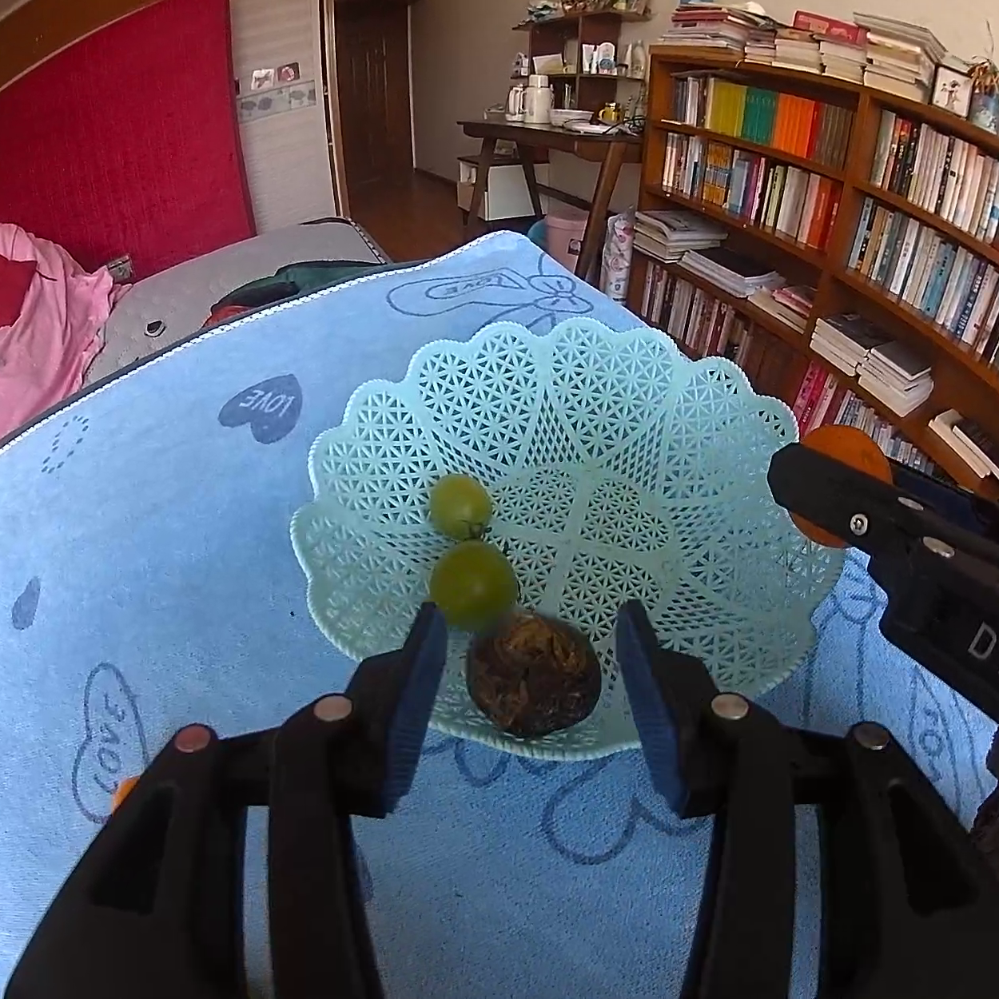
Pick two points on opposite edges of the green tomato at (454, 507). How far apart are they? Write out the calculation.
Physical size ≈ 2.8 cm
Edges: (429, 507), (491, 507)
Apparent size = 491 - 429 = 62 px
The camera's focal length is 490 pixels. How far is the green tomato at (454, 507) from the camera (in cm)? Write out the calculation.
Distance from the camera = focal length · physical size / apparent size = 490 · 2.8 / 62 = 22.1 cm
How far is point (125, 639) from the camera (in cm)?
17.8
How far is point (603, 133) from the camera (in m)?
1.369
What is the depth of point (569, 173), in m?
2.215
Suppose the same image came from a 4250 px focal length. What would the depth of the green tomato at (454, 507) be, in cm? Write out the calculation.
Distance from the camera = focal length · physical size / apparent size = 4250 · 2.8 / 62 = 191.9 cm
